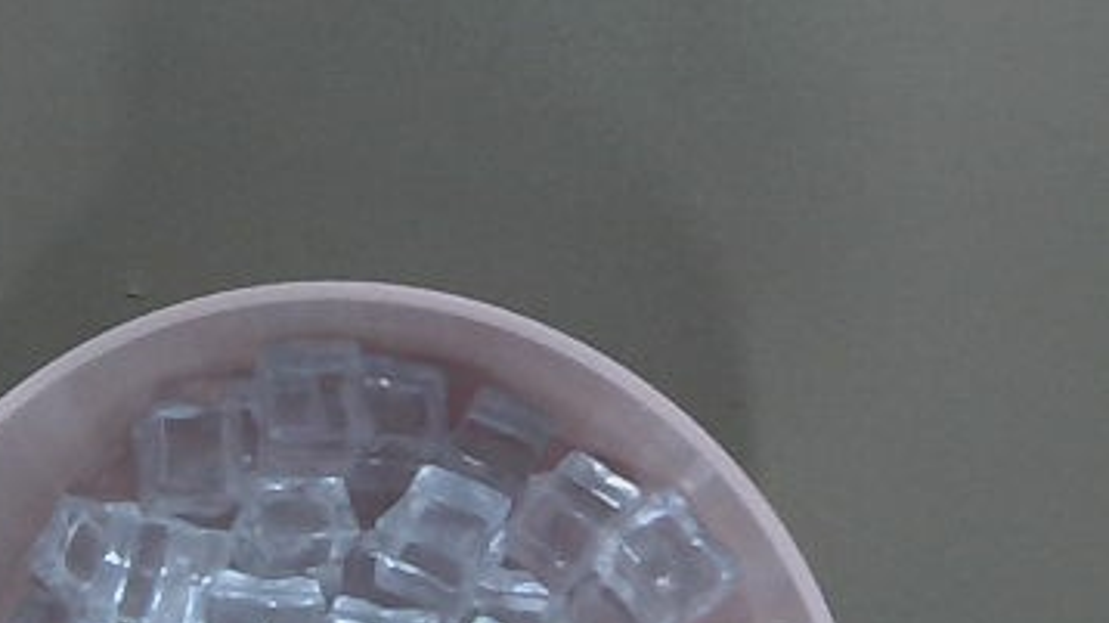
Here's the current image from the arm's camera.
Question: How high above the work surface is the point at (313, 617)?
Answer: 0.064 m

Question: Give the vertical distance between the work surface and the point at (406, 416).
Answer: 0.054 m

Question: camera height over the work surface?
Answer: 0.365 m

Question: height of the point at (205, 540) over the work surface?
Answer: 0.058 m

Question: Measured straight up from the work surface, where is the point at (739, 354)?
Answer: 0.000 m

